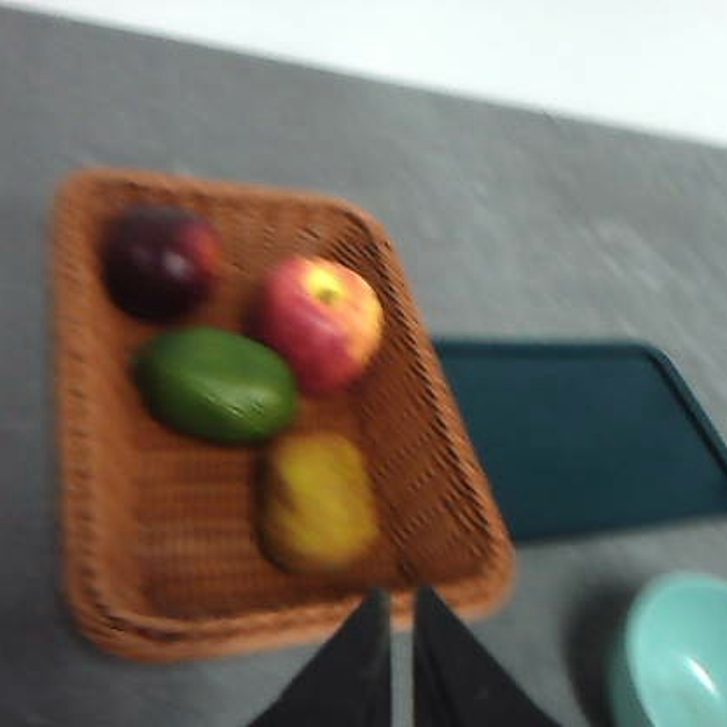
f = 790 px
### What forward distance along the gripper's pointing direction separates the fingertips from the black tray at x=584, y=437?
39.8 cm

### Determine whether the red-yellow apple at x=318, y=317 is within 64 cm of the end-effector fingertips. Yes or no?
yes

### Tell me the sideways distance I'd have to cover to line up with the black tray at x=584, y=437.
right by 12.3 cm

